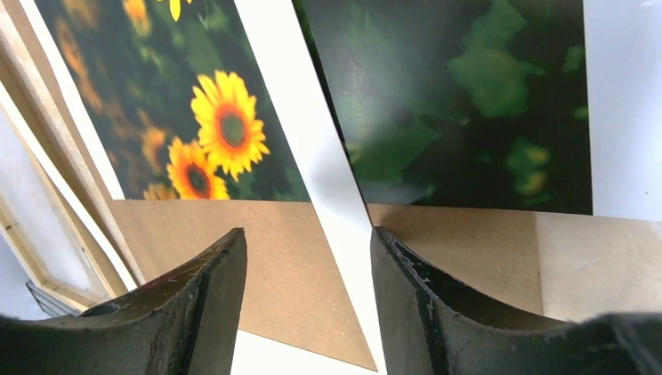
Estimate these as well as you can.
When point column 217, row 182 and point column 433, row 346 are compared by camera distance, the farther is point column 217, row 182.
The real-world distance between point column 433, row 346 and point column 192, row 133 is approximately 0.156 m.
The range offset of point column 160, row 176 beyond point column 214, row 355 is 0.127 m.
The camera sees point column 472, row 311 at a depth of 0.074 m.
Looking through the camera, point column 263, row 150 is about 0.165 m away.
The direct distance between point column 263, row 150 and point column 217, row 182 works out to 0.045 m.
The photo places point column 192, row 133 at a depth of 0.189 m.
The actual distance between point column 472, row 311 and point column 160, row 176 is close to 0.202 m.
